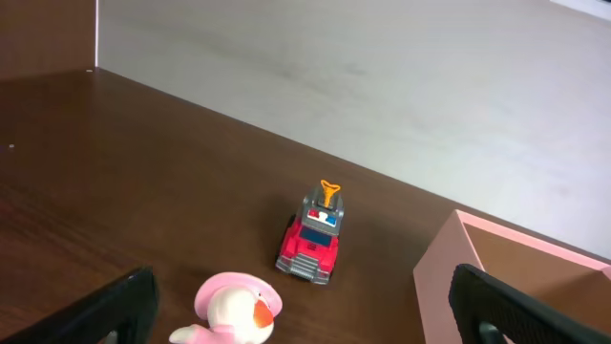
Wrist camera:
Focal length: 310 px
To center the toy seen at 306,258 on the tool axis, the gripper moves 0.1 centimeters right and 14.0 centimeters down.
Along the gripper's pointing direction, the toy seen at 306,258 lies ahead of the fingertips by 16.8 centimeters.
